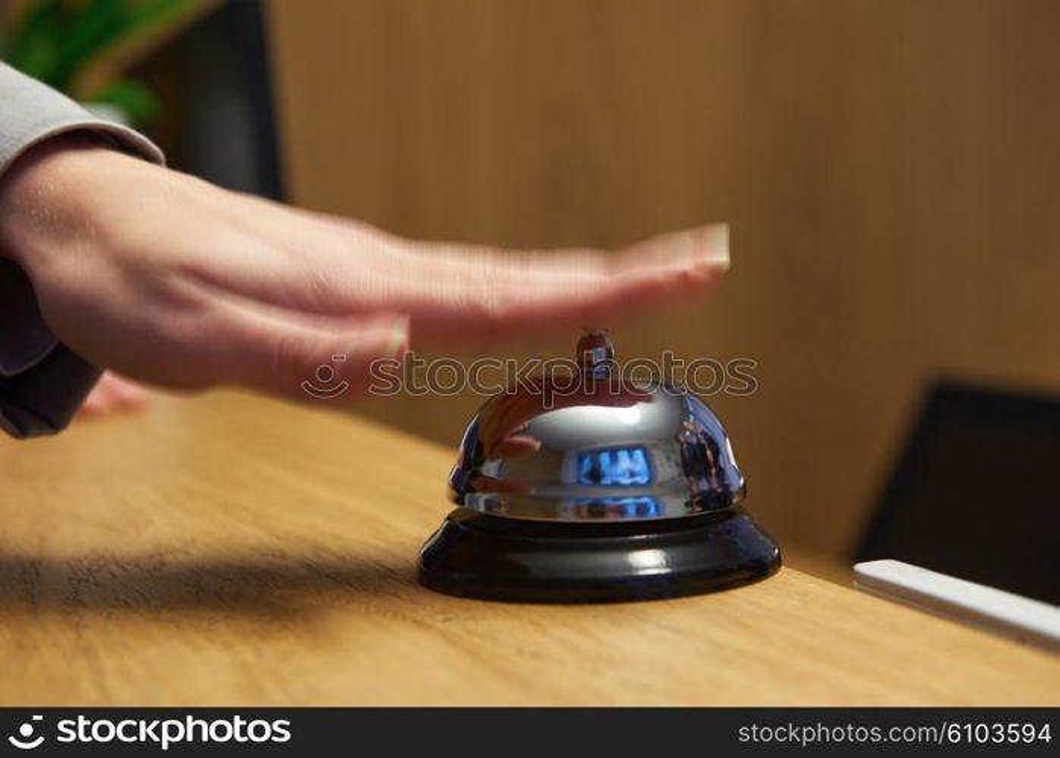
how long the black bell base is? 8.6 cm
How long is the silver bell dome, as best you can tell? 6.6 cm
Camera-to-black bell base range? 44.6 cm
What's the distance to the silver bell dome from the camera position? 45.0 cm
